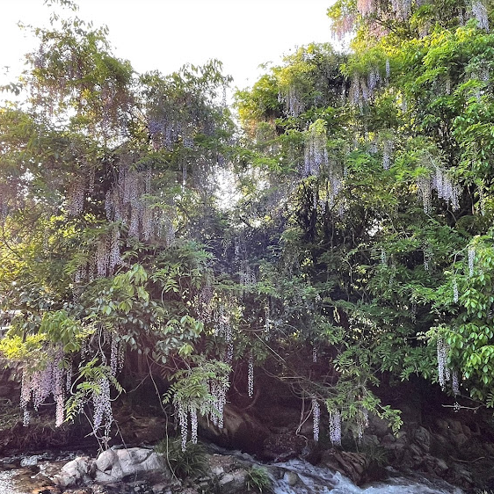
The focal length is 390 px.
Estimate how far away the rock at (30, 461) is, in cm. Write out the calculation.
Opposite edges: (20, 462), (38, 460)
Actual size ≈ 25.0 cm
Apparent size = √((38 - 20)² + (462 - 460)²) = 18 px
Depth = focal length · actual size / apparent size = 390 · 25.0 / 18 = 541.7 cm
